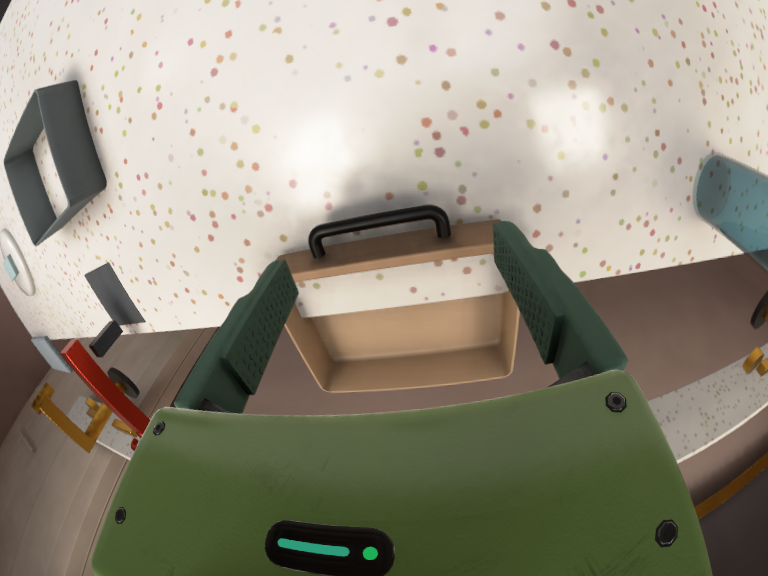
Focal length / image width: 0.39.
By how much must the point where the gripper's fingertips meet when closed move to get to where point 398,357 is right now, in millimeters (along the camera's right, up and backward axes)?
(14, -91, -178)

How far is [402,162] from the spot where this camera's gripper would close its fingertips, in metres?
0.086

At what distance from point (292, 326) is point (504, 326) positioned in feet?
0.669

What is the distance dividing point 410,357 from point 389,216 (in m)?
0.183

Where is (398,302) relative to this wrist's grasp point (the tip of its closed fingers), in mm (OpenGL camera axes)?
(10, -27, -115)

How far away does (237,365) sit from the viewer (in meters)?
0.095

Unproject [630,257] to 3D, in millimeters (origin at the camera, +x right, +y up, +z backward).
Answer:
(231, 29, -210)

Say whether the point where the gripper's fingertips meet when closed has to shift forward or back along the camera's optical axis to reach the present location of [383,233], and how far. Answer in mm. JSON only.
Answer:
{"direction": "forward", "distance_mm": 78}

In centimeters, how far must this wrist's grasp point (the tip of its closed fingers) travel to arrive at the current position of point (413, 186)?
8.2

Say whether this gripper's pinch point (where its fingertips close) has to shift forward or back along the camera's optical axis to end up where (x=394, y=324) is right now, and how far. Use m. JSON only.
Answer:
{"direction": "forward", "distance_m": 0.156}

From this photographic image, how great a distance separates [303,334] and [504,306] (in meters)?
0.196

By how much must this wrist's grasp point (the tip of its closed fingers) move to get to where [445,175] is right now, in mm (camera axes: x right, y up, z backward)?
(40, 64, -48)

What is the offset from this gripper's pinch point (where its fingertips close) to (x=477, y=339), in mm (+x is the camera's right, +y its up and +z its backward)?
(98, -69, -160)

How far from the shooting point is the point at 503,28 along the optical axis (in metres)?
0.128

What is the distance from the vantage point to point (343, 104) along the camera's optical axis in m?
0.170

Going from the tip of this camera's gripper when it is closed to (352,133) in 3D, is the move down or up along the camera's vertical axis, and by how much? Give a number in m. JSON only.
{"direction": "up", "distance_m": 0.090}

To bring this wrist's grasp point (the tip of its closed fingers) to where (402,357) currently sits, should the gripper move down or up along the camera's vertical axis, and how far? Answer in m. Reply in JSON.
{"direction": "down", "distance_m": 0.091}

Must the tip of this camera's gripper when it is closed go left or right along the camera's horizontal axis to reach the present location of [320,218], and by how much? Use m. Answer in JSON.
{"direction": "left", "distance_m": 0.051}

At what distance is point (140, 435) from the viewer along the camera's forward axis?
294mm

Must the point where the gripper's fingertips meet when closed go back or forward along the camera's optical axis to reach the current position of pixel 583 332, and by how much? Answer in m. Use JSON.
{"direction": "back", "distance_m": 0.081}
